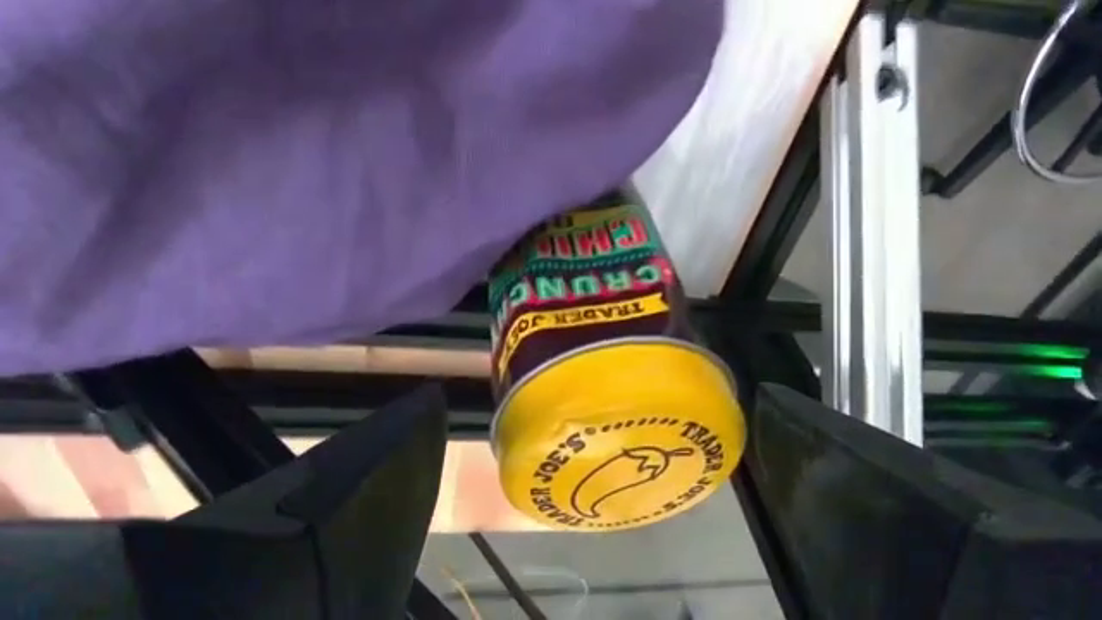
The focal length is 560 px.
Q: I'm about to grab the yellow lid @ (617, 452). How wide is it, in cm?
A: Somewhere near 5.2 centimeters.
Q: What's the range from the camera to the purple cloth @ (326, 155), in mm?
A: Roughly 111 millimeters.
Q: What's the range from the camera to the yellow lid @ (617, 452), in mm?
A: Approximately 116 millimeters.
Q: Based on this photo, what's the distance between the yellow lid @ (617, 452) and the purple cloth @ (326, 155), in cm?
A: roughly 8.4 centimeters
